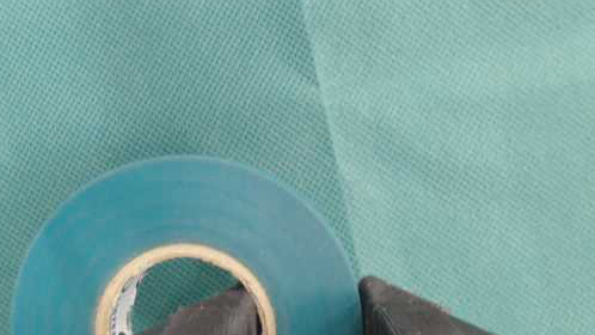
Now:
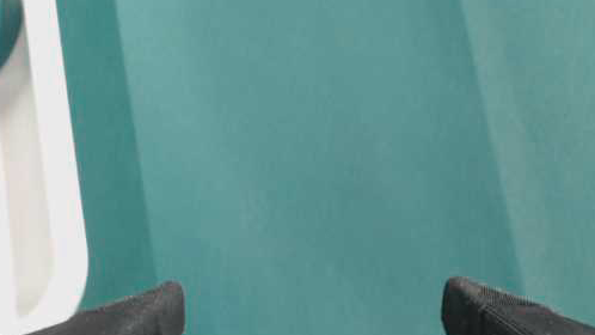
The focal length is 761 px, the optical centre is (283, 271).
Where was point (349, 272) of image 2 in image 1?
out of view
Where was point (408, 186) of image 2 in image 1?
out of view
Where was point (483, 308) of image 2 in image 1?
on the gripper
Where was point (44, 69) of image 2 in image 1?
out of view
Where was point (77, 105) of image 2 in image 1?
out of view
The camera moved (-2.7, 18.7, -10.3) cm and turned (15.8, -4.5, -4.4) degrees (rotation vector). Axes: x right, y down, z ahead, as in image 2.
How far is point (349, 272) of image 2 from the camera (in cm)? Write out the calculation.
In image 1: out of view, so can't triangulate
Depth by eye ~ 26.4 cm
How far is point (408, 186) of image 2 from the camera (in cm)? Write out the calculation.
In image 1: out of view, so can't triangulate
Depth by eye ~ 27.0 cm
